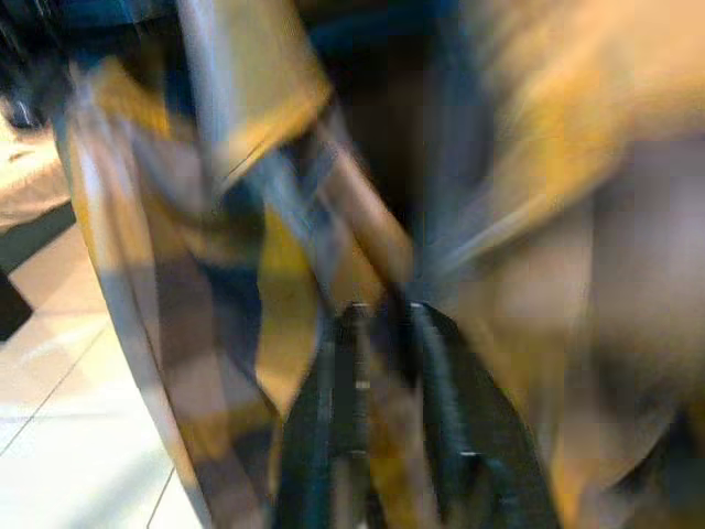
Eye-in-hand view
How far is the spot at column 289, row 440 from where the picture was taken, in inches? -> 2.8
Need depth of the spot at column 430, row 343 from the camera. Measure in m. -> 0.083
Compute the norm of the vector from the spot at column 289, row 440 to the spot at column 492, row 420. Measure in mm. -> 33
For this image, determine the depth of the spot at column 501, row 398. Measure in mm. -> 77
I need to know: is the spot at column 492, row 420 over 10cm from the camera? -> no
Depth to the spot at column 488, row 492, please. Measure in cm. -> 6.2
